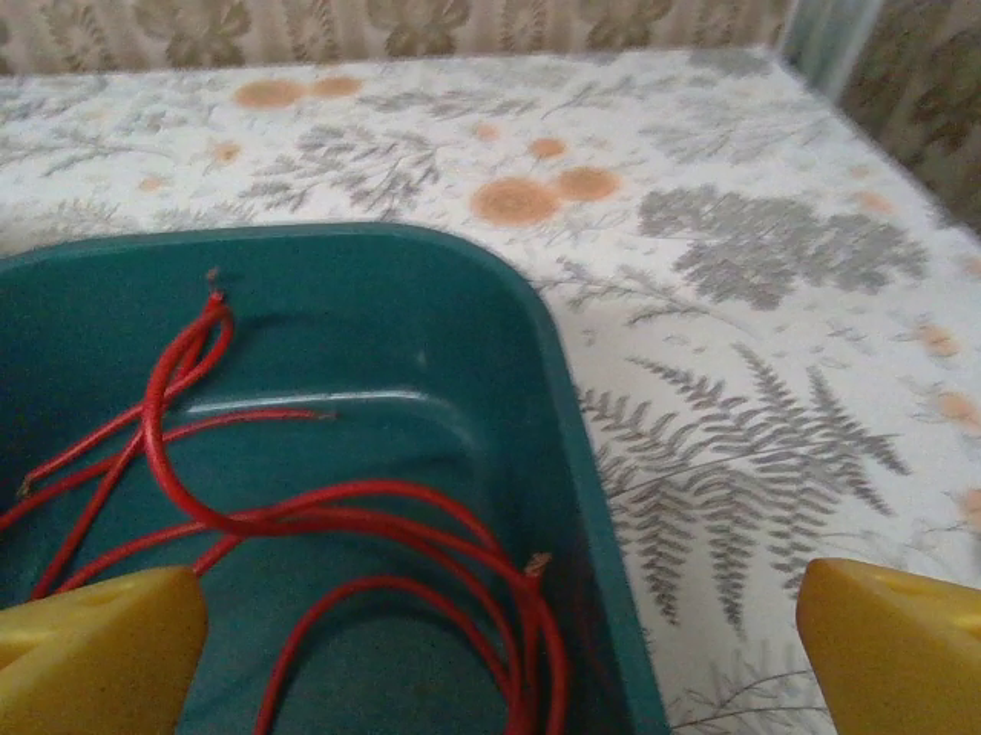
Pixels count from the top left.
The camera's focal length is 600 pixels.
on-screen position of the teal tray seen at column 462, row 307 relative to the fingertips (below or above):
above
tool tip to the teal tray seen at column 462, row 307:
10 cm
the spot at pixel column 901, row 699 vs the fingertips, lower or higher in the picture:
lower
